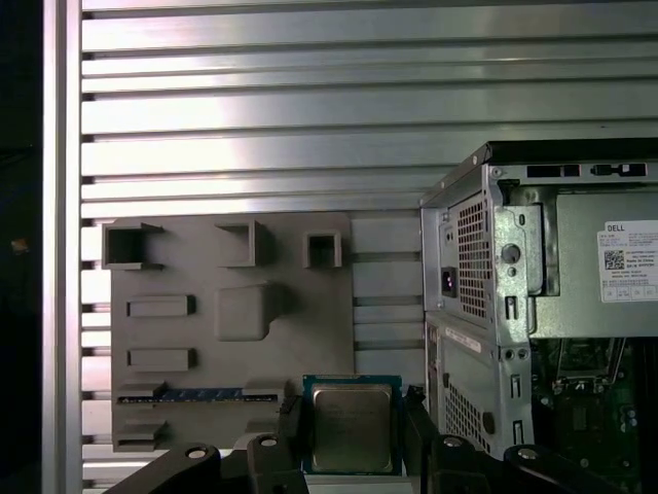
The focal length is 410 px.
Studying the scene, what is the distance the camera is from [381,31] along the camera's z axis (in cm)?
38.2

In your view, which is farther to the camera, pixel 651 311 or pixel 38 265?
pixel 38 265

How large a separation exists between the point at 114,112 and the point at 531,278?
38.4 centimetres

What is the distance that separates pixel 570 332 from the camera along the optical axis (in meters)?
0.212

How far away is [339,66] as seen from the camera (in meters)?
0.382

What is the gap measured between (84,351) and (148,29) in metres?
0.312

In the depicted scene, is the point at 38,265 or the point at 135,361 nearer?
the point at 135,361

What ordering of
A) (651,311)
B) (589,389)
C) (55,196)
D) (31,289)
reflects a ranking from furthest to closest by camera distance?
1. (31,289)
2. (55,196)
3. (589,389)
4. (651,311)

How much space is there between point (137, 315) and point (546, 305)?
32.1 centimetres

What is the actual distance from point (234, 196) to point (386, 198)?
0.140 m

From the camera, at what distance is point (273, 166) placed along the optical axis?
380 mm

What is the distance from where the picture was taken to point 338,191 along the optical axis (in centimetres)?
37.7

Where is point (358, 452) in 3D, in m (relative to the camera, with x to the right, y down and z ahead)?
(0.011, 0.073, 0.149)

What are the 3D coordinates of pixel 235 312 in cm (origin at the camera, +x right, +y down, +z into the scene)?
(-5.1, 3.3, 22.7)

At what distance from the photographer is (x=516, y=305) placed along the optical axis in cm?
20.0

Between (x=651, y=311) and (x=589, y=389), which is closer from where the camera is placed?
(x=651, y=311)

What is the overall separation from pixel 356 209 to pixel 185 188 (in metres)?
0.161

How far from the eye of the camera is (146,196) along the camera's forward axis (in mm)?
381

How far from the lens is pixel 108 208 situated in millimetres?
382

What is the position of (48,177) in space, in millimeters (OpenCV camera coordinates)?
(-264, -71, 381)

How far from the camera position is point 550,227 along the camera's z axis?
20.3 centimetres

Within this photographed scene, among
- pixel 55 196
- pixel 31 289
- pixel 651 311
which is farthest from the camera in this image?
pixel 31 289

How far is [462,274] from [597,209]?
105mm
